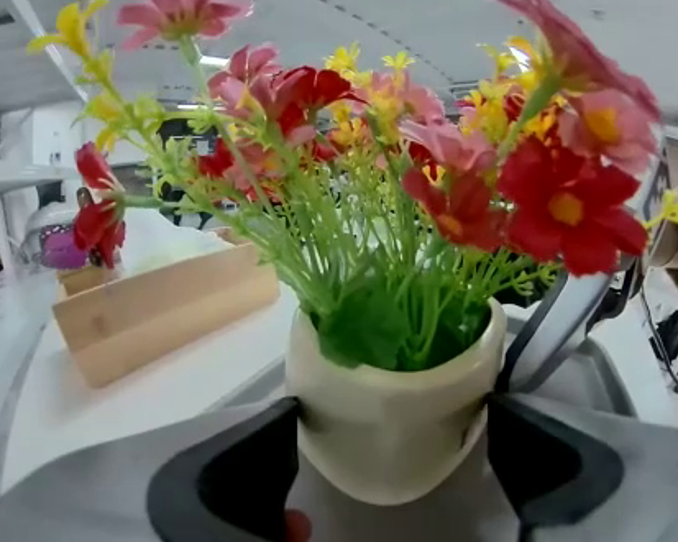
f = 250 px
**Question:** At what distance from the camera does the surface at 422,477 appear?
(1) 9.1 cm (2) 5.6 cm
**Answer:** (1) 9.1 cm

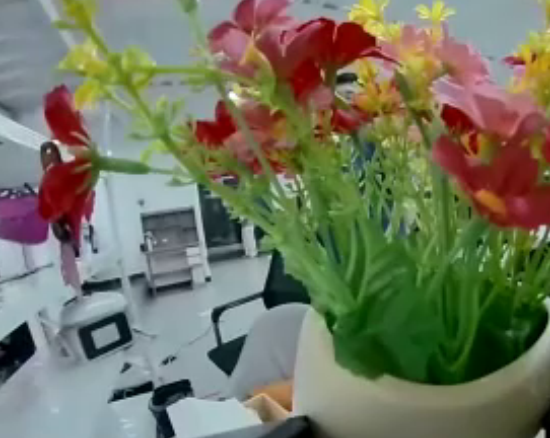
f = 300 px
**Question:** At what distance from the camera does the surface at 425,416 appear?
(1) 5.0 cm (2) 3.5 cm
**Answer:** (1) 5.0 cm

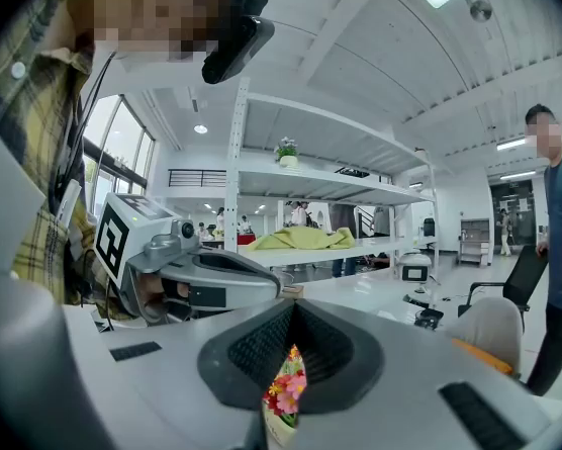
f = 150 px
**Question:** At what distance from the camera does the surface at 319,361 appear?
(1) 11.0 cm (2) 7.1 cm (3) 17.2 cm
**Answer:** (2) 7.1 cm

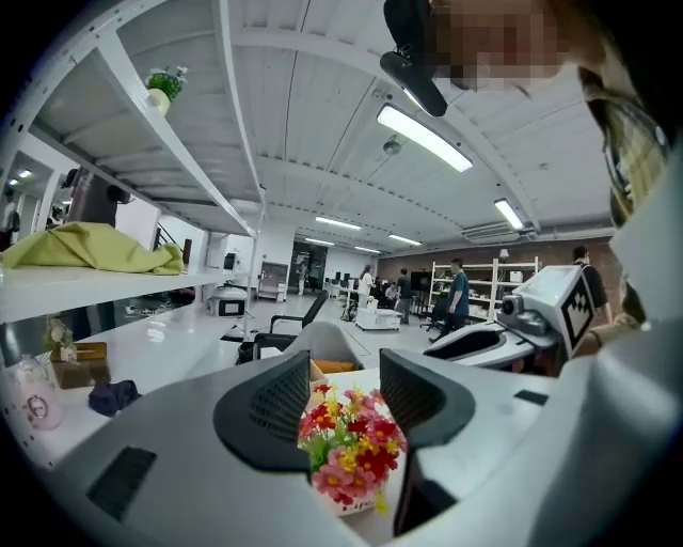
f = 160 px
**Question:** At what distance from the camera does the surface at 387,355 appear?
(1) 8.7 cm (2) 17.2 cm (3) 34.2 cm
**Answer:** (1) 8.7 cm

